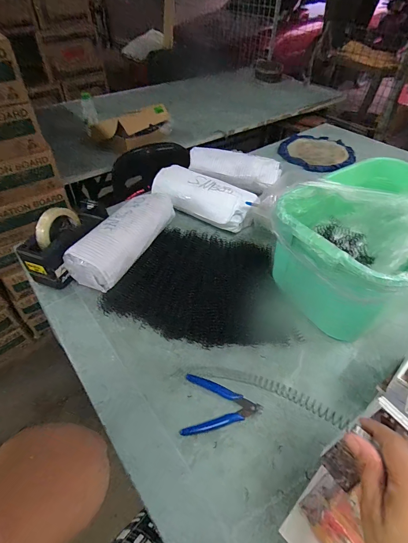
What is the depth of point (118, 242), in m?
0.609
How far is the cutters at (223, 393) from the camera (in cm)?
44.7
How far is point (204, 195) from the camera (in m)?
0.725
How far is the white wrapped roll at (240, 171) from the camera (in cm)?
82.9
